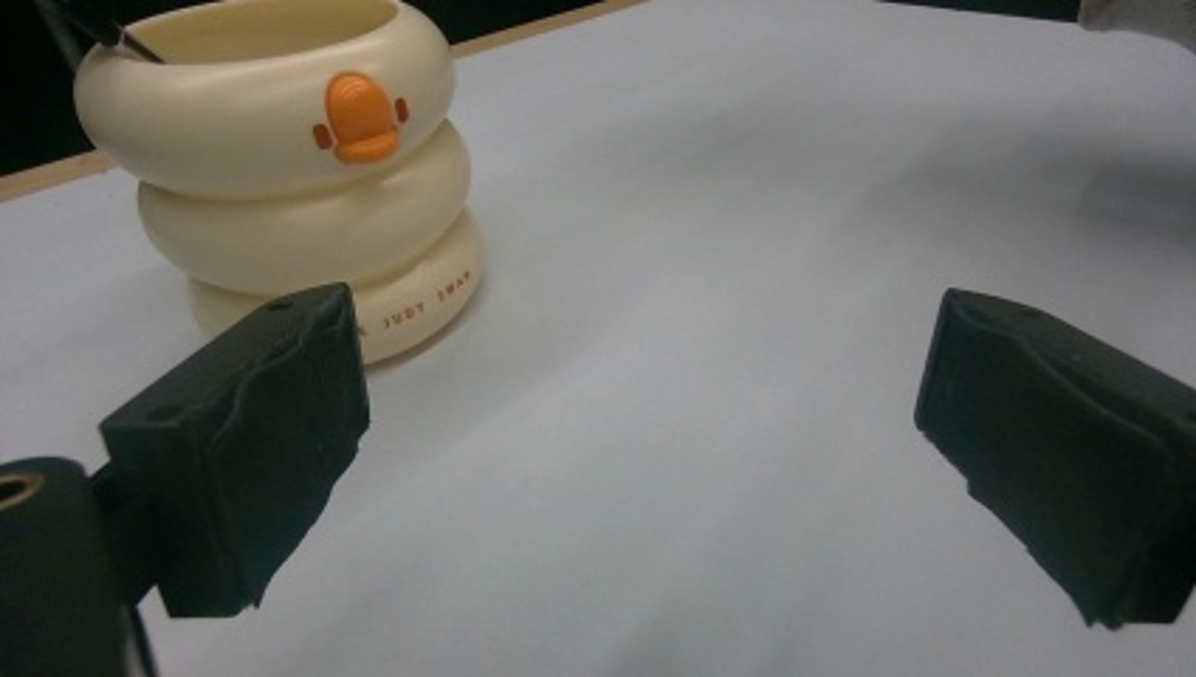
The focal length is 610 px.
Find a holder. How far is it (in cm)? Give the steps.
Position in the image: (303, 184)
Edge pixels: (139, 206), (468, 155)
Span in pixels = √((468 − 139)² + (206 − 155)²) = 333 px
Actual span ≈ 9.7 cm
Depth = focal length × actual span / span in pixels = 610 × 9.7 / 333 = 17.8 cm
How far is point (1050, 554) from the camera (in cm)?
7.0
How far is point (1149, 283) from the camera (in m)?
0.238
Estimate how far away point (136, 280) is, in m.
0.256
